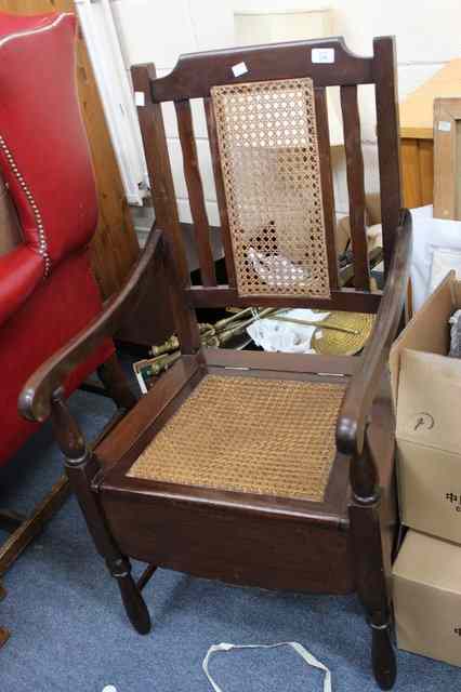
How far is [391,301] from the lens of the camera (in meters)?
1.00

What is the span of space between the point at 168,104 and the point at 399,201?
1090 millimetres

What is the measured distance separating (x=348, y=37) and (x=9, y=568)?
4.98 feet

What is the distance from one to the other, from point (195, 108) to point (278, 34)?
0.45 metres

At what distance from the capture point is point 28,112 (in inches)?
50.6

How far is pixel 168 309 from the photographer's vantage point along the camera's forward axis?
2.08 meters

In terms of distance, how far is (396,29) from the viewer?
4.96 feet

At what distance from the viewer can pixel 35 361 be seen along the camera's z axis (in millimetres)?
1490

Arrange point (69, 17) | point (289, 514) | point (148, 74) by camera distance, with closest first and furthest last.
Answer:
point (289, 514) → point (148, 74) → point (69, 17)

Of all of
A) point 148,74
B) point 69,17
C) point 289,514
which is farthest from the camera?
point 69,17

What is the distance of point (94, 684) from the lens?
1.29 meters

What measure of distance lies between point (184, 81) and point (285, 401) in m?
0.60

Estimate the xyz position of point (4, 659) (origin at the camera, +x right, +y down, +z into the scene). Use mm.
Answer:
(-474, 658, 1380)

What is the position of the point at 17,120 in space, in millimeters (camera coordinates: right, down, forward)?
(-409, -434, 1266)

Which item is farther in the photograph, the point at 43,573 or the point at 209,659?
the point at 43,573

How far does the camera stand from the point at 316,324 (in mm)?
1691

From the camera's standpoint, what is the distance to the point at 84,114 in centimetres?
194

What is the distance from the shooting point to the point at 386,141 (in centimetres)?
106

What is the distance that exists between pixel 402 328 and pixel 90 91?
49.2 inches

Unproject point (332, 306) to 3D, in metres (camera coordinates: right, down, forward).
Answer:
(0.19, -0.07, 1.24)

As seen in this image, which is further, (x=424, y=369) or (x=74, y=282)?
(x=74, y=282)

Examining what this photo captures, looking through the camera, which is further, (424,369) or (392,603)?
(392,603)

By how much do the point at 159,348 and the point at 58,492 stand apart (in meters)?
0.48
